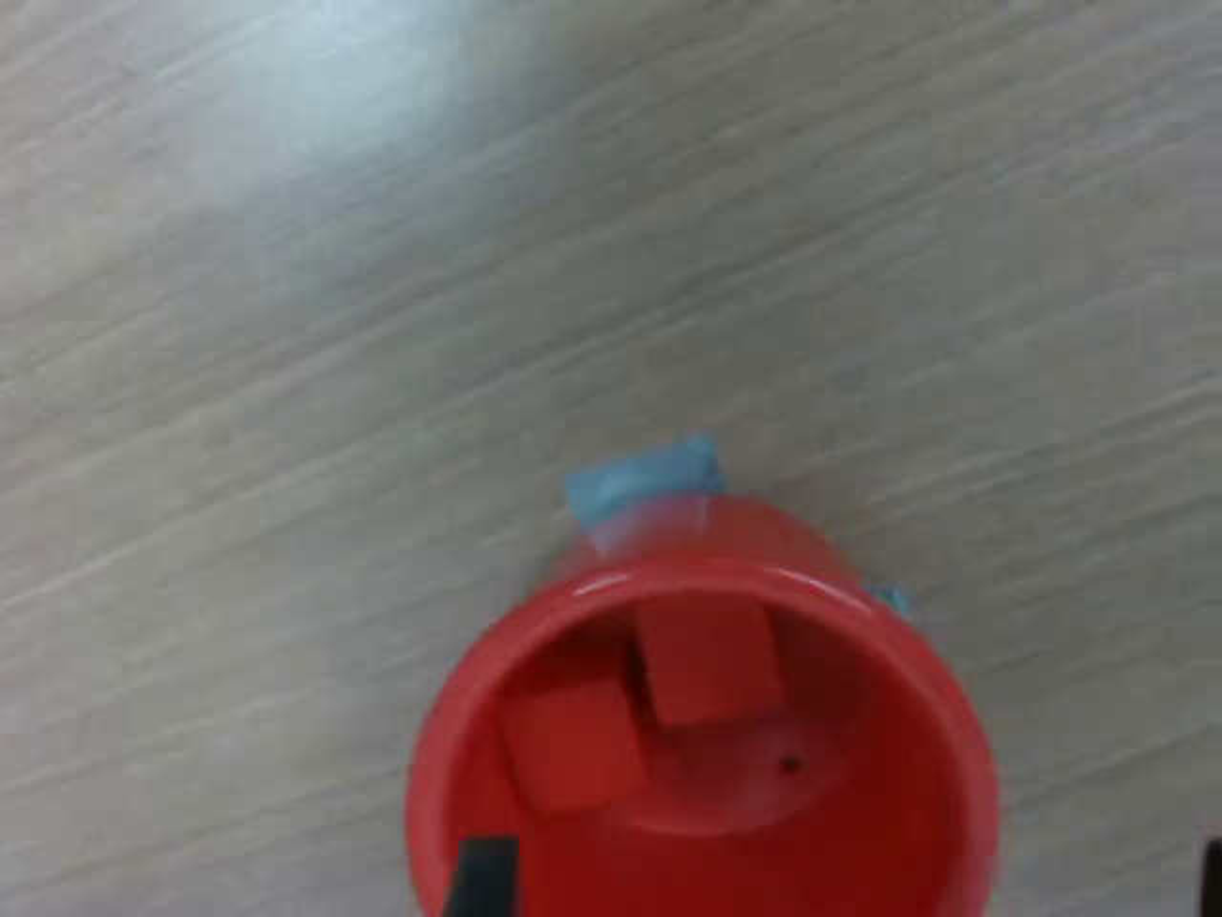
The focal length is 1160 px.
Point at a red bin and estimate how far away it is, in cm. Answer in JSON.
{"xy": [707, 765], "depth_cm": 26.0}
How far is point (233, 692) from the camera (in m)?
0.271
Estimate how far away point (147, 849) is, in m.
0.282
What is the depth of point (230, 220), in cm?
24.6
